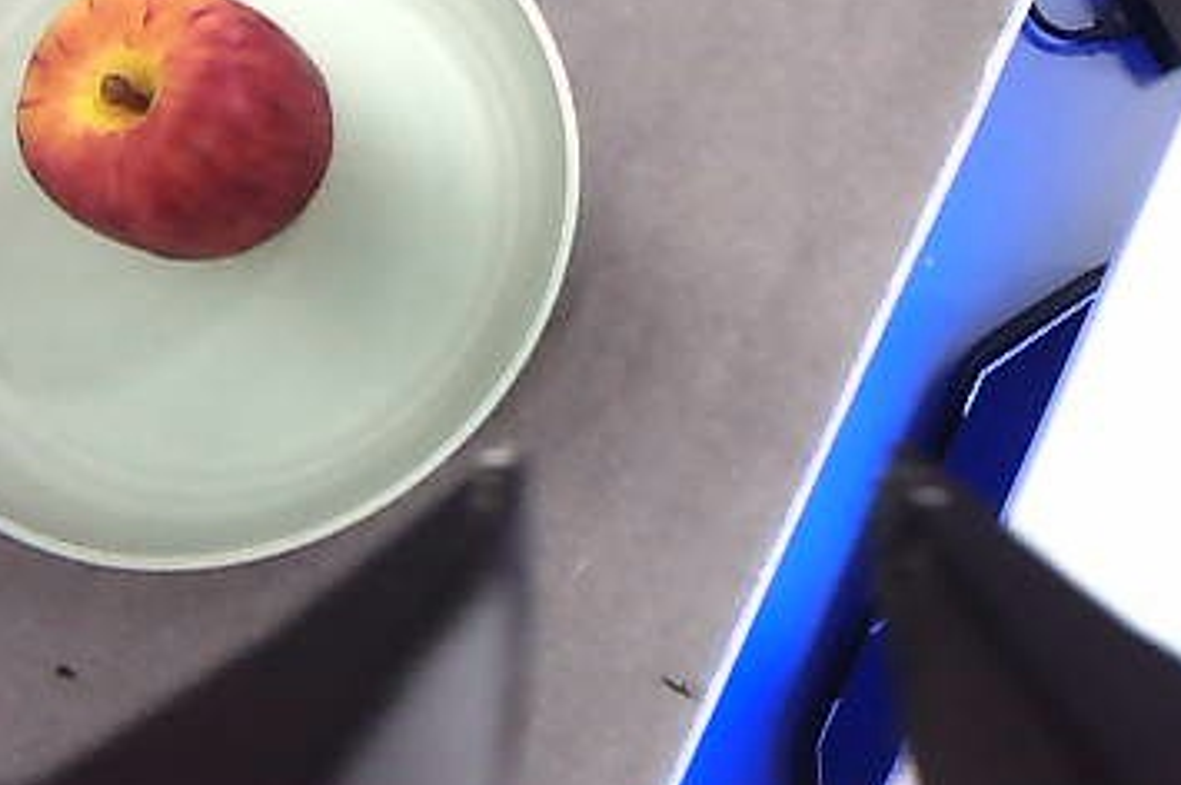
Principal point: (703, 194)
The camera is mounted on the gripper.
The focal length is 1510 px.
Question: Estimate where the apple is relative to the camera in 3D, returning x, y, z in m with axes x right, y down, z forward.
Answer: (-0.126, -0.018, 0.360)

